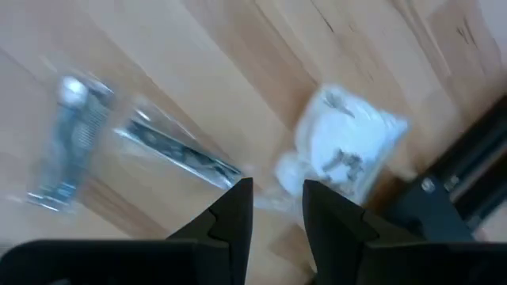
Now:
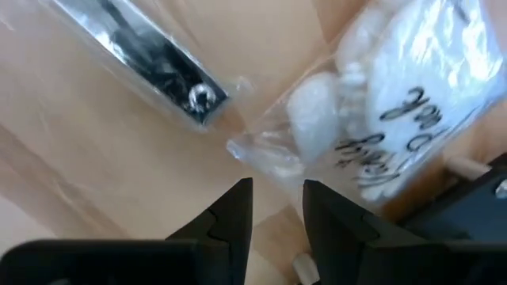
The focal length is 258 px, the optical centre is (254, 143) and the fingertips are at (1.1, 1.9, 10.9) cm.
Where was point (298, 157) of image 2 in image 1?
[290, 196]
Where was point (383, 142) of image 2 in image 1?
[332, 180]
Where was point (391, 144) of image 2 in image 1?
[338, 180]
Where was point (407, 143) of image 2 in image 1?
[348, 176]
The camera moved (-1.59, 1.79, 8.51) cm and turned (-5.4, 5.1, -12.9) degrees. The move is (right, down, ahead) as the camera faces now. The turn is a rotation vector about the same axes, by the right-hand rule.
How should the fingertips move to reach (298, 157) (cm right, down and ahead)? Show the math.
Match in image 1: (290, 196)
Lens distortion: small
Without the rotation = (290, 196) rotated by (5.4, -5.1, 12.9) degrees = (257, 175)
Parallax in x = 257 − 298 = -41 px
Pixels from centre = 257 − 254 = 3 px
Depth = (focal length × move right − pixels from centre × move ahead) / parallax = (258 × (-1.59) − 3 × 8.51) / (-41) = (-410.22 − 25.53) / (-41) = -435.75 / (-41) = 10.6 cm
Right of the camera = (x − centre x) × depth / focal length = (298 − 254) × 10.6 / 258 = 1.8 cm
Down from the camera = (y − centre y) × depth / focal length = (157 − 143) × 10.6 / 258 = 0.6 cm
Offset = (right, down, depth) − fingertips = (1.8, 0.6, 10.6) − (1.1, 1.9, 10.9) = (0.7, -1.3, -0.3) cm
Between the fingers? maybe
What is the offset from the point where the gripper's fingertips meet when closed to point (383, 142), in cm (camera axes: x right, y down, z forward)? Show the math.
Match in image 1: (332, 180)
Lens distortion: small
Without the rotation = (332, 180) rotated by (5.4, -5.1, 12.9) degrees = (300, 168)
Parallax in x = 300 − 383 = -83 px
Pixels from centre = 300 − 254 = 46 px
Depth = (focal length × move right − pixels from centre × move ahead) / parallax = (258 × (-1.59) − 46 × 8.51) / (-83) = (-410.22 − 391.46) / (-83) = -801.68 / (-83) = 9.7 cm
Right of the camera = (x − centre x) × depth / focal length = (383 − 254) × 9.7 / 258 = 4.8 cm
Down from the camera = (y − centre y) × depth / focal length = (142 − 143) × 9.7 / 258 = 0.0 cm
Offset = (right, down, depth) − fingertips = (4.8, 0.0, 9.7) − (1.1, 1.9, 10.9) = (3.7, -1.9, -1.2) cm
Between the fingers? no
